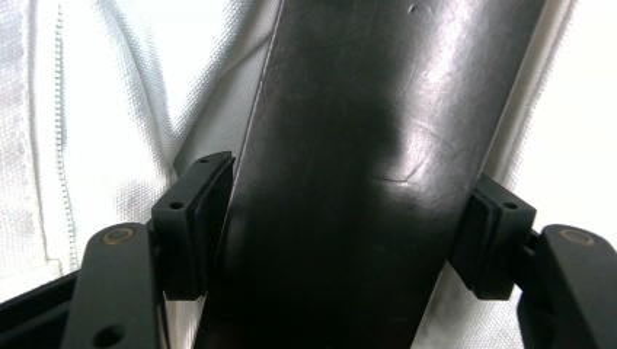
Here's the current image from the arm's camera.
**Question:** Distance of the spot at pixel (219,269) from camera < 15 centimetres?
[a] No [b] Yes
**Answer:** [b]

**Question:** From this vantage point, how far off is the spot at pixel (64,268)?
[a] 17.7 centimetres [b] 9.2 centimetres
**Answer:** [b]

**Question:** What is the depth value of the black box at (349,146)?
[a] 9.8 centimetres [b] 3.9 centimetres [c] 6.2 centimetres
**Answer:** [c]

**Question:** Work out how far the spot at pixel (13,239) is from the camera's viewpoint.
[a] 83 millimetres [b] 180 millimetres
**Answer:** [a]

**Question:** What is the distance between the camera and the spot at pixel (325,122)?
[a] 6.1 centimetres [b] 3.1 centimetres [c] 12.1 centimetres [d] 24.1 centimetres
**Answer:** [a]

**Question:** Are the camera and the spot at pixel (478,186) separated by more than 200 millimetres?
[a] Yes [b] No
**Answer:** [b]

